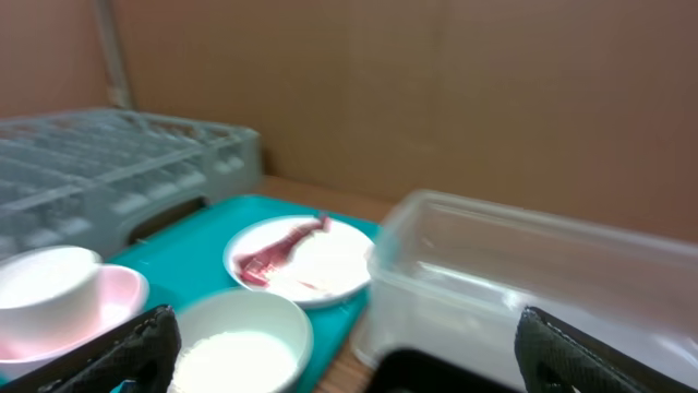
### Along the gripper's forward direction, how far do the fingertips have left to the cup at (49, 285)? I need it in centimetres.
14 cm

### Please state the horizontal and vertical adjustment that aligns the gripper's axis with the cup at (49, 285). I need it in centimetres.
left: 23 cm and down: 10 cm

